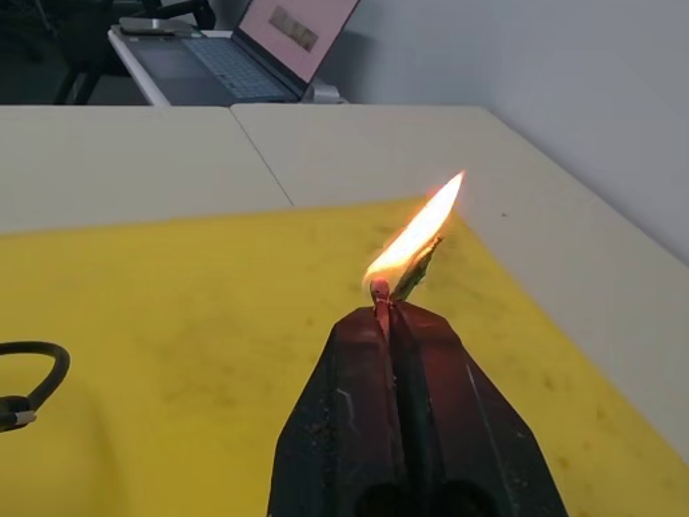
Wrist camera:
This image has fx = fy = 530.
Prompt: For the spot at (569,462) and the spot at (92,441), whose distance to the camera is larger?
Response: The spot at (569,462)

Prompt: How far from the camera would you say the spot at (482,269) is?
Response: 429 mm

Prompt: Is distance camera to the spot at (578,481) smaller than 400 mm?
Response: Yes

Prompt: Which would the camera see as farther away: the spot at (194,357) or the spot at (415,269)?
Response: The spot at (194,357)

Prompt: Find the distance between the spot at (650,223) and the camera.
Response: 591 mm

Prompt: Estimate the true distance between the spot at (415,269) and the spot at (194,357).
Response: 221 mm

